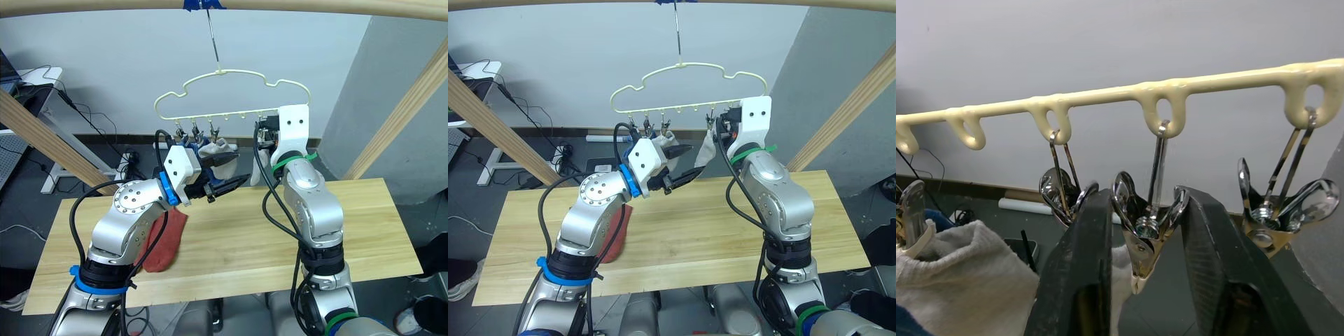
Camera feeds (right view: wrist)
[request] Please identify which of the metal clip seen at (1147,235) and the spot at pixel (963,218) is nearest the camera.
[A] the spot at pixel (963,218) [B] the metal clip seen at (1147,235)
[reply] B
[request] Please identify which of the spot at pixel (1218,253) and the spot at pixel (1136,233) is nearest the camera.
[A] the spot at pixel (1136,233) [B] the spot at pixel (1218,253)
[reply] B
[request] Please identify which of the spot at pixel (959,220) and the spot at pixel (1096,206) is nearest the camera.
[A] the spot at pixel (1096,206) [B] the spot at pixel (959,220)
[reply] A
